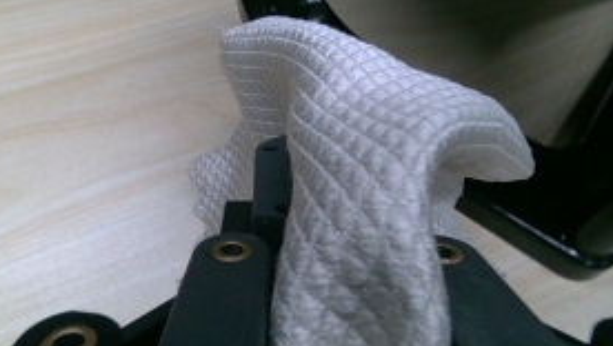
Question: Depth to the white waffle-weave cloth seen at 365,209, please. I need it in millimetres. A rough figure will do.
Answer: I'd say 73 millimetres.

Question: whats closer to the camera the point at 491,338 or the point at 3,14
Answer: The point at 491,338 sits closer.

Question: Give me the range from the camera to the point at 329,112. I need it in millimetres. A rough figure will do.
Answer: Depth: 85 millimetres.

Question: From the camera, how far is the point at 236,256? I need it in millimetres. A rough figure will do.
Answer: It's 81 millimetres away.

